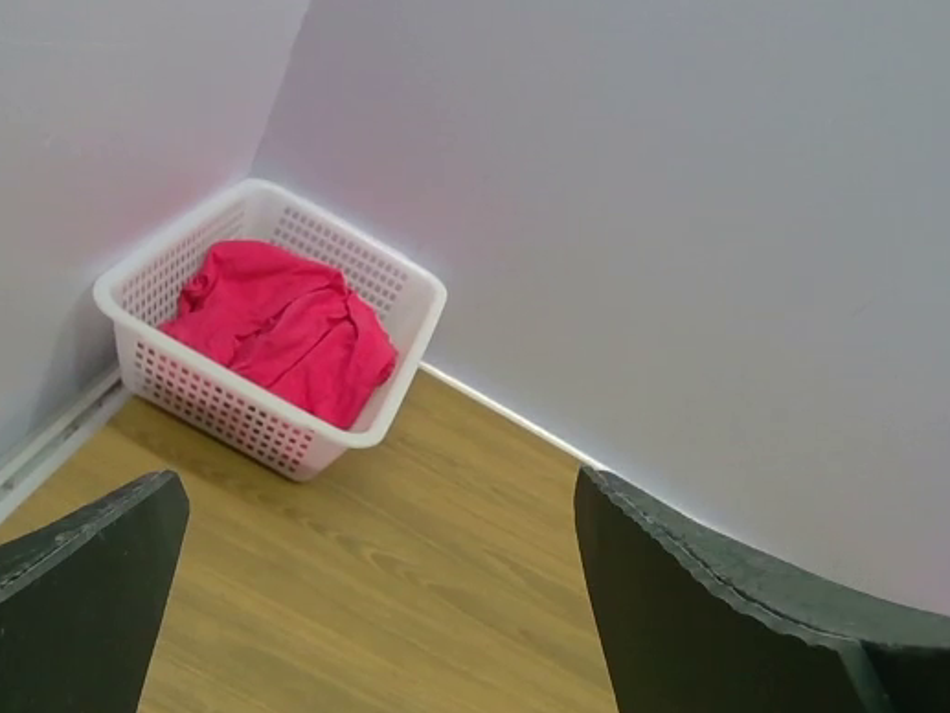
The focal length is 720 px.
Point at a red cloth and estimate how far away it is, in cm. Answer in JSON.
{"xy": [274, 315], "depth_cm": 70.9}
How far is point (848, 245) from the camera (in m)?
0.71
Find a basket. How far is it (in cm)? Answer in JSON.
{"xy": [168, 373], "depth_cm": 58.6}
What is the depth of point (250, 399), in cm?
56.1
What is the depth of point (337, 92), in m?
0.76
